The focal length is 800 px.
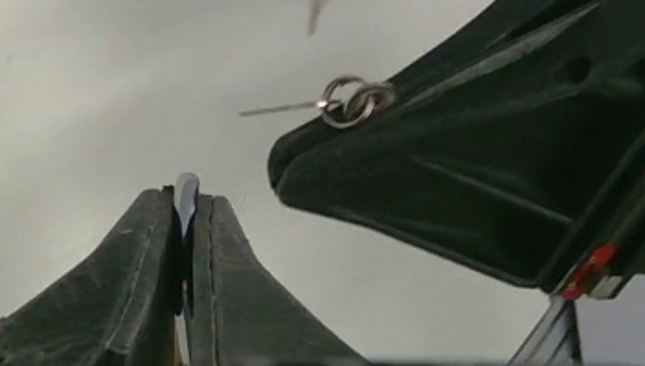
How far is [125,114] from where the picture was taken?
353 millimetres

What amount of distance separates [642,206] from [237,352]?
170 mm

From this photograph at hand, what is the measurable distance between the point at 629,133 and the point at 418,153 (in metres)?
0.052

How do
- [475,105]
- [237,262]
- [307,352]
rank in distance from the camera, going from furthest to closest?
1. [475,105]
2. [237,262]
3. [307,352]

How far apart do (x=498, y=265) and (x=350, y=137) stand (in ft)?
0.188

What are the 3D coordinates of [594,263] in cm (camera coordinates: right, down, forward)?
(7.2, 2.1, 22.9)

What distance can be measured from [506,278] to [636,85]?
0.062 m

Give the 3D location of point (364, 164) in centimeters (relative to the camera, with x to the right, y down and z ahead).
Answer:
(1.0, -0.5, 21.0)

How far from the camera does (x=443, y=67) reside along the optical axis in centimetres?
21.9

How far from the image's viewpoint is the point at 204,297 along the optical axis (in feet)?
0.306

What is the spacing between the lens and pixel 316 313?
1.606 feet

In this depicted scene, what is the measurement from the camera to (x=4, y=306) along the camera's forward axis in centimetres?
30.2

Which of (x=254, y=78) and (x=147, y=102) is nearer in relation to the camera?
(x=147, y=102)

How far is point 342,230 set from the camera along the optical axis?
0.511 m

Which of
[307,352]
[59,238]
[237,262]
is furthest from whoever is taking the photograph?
[59,238]

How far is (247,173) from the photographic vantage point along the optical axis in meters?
0.428

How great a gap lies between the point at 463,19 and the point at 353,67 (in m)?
0.185

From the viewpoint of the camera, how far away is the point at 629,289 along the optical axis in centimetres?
83.9

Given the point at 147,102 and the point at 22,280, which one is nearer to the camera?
the point at 22,280

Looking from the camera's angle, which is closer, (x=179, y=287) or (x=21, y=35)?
(x=179, y=287)

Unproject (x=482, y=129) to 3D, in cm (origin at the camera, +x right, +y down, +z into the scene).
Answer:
(4.0, -1.4, 21.1)

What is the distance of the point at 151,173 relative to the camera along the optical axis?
14.50 inches

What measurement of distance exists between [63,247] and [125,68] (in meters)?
0.085
